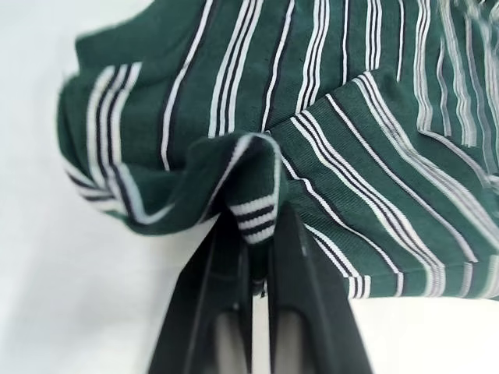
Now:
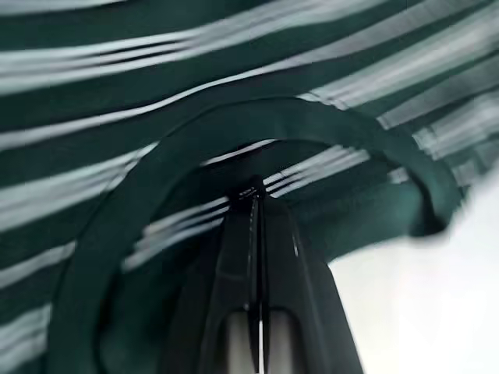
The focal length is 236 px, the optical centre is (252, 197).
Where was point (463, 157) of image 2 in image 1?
out of view
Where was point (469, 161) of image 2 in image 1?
out of view
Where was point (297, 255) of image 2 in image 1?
on the gripper
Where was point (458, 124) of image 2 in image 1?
out of view
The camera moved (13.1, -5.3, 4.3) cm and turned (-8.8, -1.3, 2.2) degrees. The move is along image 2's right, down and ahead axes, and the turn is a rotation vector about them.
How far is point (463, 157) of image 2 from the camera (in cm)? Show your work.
In image 1: out of view, so can't triangulate
Estimated depth ≈ 15.0 cm
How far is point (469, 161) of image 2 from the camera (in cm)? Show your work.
In image 1: out of view, so can't triangulate
Estimated depth ≈ 15.1 cm
